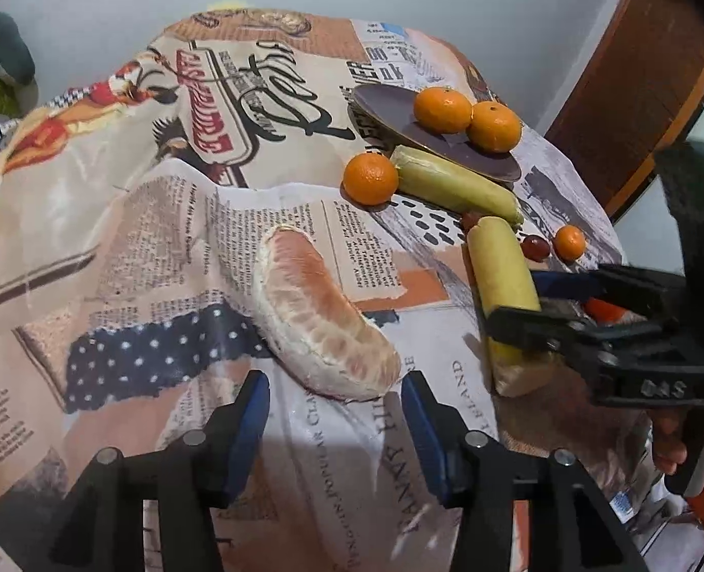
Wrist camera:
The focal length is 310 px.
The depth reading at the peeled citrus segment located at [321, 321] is 0.12 m.
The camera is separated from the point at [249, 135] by 0.22 m.
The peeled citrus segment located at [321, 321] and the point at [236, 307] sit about 0.04 m from each other.
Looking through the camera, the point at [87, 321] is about 0.12 m away.
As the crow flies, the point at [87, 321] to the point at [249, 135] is 0.18 m.
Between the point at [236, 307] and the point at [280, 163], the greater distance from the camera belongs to the point at [280, 163].
